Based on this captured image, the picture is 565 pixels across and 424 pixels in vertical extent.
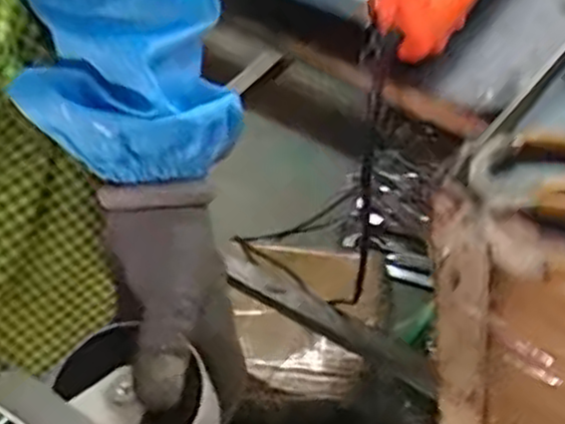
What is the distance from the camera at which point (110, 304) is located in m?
0.68

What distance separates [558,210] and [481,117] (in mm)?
94

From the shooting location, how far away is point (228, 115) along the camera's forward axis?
1.412 feet

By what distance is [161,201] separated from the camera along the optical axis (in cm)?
43.3

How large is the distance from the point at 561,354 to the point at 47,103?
0.30 metres

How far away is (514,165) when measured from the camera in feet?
1.19

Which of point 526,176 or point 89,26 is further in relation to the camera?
point 89,26

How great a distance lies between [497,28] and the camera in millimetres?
453

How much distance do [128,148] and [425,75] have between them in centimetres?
17.4

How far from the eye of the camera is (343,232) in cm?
132.4

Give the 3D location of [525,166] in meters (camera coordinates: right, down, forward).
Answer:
(0.125, -0.024, 0.362)

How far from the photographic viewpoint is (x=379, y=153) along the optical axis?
1.37 metres

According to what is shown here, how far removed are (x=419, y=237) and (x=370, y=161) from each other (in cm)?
19.2

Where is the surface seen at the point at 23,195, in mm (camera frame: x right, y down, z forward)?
(-190, -12, 607)

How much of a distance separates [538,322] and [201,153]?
21.4cm

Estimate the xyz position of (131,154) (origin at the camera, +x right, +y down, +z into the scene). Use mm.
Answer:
(-77, -30, 412)

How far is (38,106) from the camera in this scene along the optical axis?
41.1 centimetres

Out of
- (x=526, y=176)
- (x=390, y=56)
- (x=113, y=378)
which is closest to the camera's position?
(x=526, y=176)

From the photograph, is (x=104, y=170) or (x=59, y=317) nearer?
(x=104, y=170)

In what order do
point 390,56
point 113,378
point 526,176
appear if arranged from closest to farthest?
point 526,176
point 113,378
point 390,56

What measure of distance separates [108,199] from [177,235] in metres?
0.05

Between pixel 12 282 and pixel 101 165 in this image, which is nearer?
pixel 101 165

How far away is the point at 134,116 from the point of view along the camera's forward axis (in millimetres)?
399
